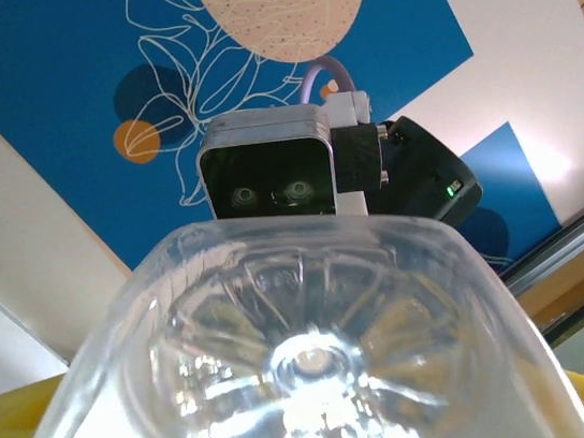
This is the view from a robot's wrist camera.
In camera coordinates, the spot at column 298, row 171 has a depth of 131 mm.
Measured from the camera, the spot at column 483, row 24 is 613 mm away.
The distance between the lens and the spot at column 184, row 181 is 614 mm.
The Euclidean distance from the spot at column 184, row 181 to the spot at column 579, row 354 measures 2221 mm.
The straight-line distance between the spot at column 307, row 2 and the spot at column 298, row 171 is 521 mm.
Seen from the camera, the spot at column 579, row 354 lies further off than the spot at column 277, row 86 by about 1428 mm.
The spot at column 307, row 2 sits 569 mm from the camera.
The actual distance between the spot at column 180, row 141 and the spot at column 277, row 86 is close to 157 mm.
